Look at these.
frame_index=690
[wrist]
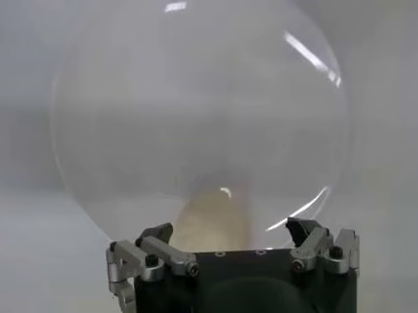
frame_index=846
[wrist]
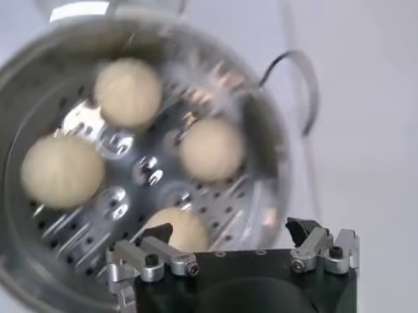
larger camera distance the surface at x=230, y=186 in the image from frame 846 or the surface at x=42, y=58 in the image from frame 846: the surface at x=230, y=186 in the image from frame 846
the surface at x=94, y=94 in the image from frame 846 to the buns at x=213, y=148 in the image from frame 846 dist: 16.1 cm
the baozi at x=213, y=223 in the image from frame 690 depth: 31.8 cm
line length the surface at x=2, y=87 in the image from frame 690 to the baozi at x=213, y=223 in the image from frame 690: 26.0 cm
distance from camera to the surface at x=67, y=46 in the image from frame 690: 29.5 cm
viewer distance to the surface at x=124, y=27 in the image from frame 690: 29.1 cm
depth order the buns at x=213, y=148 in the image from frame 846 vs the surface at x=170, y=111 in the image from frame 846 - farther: the surface at x=170, y=111 in the image from frame 846
